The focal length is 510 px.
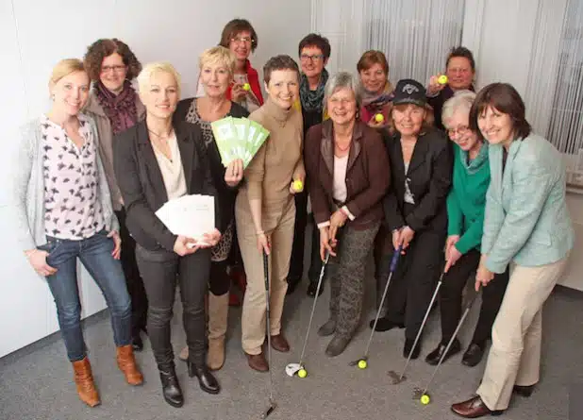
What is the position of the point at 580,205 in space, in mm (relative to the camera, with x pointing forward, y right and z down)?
(3475, 1980, -32)

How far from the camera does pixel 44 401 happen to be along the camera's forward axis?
2506 mm

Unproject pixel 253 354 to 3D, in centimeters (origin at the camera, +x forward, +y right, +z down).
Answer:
(276, -21, 78)

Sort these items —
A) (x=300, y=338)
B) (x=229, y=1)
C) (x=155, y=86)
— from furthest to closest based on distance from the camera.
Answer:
(x=229, y=1), (x=300, y=338), (x=155, y=86)

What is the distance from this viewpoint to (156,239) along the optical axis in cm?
212

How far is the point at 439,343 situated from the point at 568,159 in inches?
64.2

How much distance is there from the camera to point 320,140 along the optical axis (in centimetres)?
256

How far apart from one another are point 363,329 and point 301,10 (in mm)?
2870

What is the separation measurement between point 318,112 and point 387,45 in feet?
4.80

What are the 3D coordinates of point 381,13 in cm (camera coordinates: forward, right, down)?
(423, 75, -164)

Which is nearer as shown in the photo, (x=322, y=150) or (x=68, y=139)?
(x=68, y=139)

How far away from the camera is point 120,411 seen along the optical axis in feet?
8.00

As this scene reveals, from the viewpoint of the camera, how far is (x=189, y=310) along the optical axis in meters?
2.41

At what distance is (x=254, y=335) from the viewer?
9.00 feet

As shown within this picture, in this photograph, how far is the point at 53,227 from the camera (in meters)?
2.20

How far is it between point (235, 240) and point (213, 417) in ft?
3.63

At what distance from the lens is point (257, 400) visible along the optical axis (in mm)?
2506

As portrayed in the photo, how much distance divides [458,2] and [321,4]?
50.1 inches

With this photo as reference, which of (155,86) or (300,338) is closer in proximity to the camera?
(155,86)

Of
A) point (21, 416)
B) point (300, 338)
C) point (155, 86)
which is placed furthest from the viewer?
point (300, 338)

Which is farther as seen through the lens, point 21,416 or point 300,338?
point 300,338

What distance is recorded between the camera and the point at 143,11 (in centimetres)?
311

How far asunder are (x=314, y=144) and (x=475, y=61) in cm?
190
